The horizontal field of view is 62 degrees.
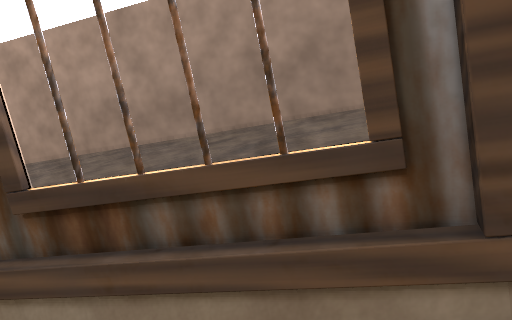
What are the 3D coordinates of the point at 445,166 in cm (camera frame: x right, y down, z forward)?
(20.9, 0.7, 47.1)

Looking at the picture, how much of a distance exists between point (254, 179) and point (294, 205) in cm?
6.1

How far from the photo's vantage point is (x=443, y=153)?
18.43 inches

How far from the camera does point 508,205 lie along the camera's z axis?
420mm

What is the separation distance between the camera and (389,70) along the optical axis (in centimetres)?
44.8

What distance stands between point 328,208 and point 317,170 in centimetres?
5.6

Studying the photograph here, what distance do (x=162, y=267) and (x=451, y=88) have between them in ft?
1.336

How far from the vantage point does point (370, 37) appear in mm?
446

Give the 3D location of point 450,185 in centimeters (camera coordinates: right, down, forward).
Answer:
(21.6, 2.8, 47.4)

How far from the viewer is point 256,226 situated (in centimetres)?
55.4

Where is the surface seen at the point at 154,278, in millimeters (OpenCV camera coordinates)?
(-134, 157, 564)

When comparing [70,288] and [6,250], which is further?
[6,250]

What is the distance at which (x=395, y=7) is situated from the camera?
1.466ft

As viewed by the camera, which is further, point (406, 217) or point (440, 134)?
point (406, 217)

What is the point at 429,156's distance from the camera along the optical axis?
47.3 cm

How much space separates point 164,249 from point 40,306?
24.0 centimetres

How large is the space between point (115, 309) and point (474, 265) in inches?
18.74

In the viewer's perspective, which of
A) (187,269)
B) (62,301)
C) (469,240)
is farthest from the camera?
(62,301)

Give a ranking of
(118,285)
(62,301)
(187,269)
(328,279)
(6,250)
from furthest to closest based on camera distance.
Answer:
(6,250)
(62,301)
(118,285)
(187,269)
(328,279)

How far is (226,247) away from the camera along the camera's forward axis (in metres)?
0.552

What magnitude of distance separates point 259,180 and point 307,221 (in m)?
0.080

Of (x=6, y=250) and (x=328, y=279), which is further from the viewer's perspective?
(x=6, y=250)

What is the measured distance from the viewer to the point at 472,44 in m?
0.396
